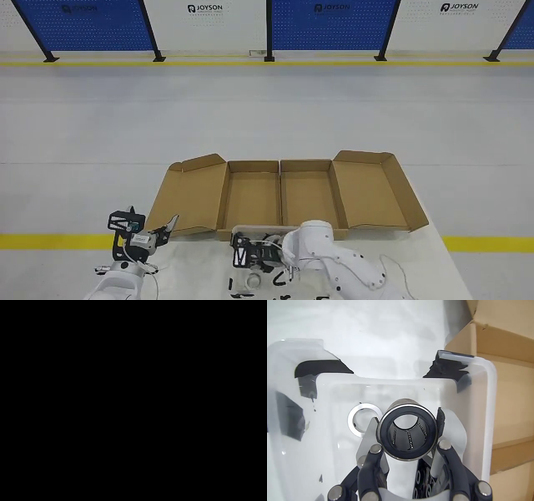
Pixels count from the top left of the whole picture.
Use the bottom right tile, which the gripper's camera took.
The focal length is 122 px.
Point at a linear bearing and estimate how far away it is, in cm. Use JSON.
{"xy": [410, 455], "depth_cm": 10.8}
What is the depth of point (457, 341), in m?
0.17
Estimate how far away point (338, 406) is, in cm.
17.2
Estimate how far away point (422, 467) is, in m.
0.20
